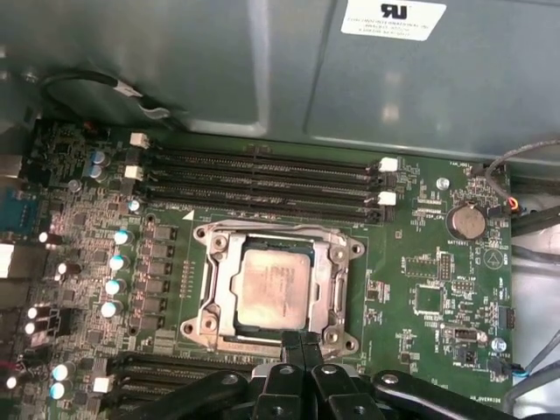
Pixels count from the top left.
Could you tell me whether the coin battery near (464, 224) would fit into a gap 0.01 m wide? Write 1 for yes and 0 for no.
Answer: 0
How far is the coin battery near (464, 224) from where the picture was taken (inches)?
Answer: 8.2 in.
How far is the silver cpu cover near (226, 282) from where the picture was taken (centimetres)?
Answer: 19.8 cm.
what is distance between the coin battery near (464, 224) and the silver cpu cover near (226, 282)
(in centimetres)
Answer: 14.5 cm.
